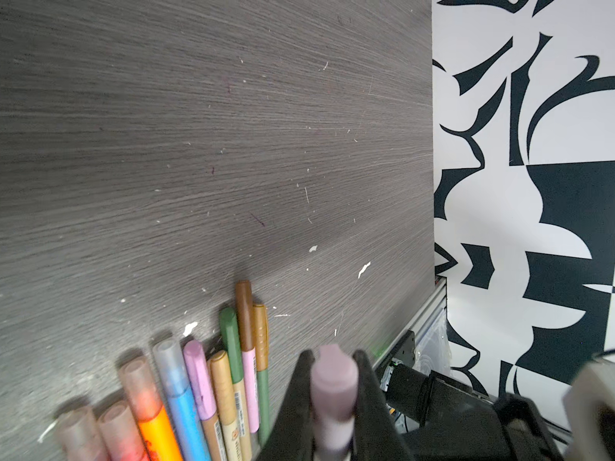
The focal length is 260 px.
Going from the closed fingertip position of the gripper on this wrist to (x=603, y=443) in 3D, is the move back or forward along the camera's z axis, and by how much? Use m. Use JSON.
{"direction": "back", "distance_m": 0.027}

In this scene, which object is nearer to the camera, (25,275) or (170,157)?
(25,275)

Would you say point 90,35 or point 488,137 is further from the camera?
point 488,137

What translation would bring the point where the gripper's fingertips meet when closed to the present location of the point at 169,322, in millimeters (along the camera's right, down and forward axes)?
(-106, 14, 101)

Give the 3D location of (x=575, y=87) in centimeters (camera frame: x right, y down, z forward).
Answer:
(45.9, -23.0, 39.1)

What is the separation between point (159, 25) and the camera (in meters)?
0.173

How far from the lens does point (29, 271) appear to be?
148 mm

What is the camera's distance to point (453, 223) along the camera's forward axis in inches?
23.13

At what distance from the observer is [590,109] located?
38.4 cm

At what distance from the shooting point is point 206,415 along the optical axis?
21.0 cm

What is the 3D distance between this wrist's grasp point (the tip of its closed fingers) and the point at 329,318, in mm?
235

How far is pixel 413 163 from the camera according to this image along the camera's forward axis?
18.03 inches

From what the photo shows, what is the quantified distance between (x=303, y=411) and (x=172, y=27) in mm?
222

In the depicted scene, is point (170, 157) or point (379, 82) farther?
point (379, 82)

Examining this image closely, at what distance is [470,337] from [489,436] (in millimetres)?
628

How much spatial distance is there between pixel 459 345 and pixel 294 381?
29.15 inches

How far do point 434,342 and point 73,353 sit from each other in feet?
2.038

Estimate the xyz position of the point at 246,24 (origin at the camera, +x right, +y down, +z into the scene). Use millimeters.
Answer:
(-50, -160, 213)

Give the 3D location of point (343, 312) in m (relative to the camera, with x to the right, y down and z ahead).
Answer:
(0.049, 0.100, 0.341)

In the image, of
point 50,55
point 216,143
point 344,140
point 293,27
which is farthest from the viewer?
point 344,140

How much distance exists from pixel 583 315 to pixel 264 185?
63.9cm

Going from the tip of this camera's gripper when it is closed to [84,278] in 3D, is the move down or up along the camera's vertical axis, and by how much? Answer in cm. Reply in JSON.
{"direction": "up", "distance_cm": 2.2}

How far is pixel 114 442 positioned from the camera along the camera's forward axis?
17.1 cm

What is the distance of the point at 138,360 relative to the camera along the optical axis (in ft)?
0.601

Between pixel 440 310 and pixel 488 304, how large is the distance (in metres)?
0.106

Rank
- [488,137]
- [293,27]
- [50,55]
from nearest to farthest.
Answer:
1. [50,55]
2. [293,27]
3. [488,137]

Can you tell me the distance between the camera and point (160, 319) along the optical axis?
0.192 m
